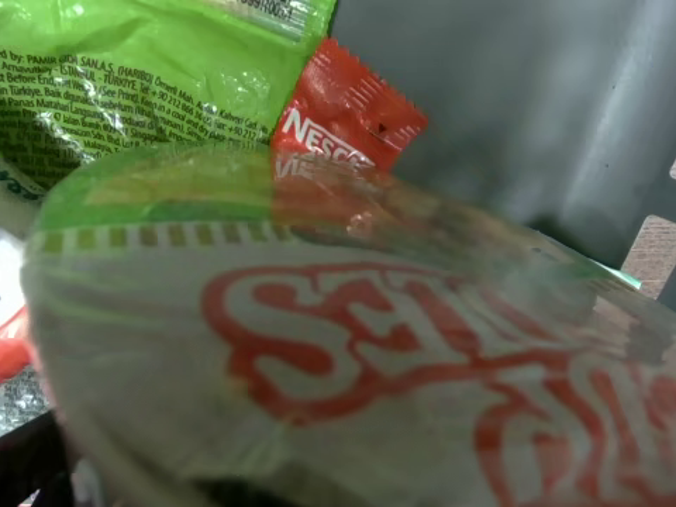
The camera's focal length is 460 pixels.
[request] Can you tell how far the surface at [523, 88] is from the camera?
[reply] 12.1 cm
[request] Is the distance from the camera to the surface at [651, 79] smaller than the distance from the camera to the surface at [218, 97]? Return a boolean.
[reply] False
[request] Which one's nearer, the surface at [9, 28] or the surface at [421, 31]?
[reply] The surface at [9, 28]
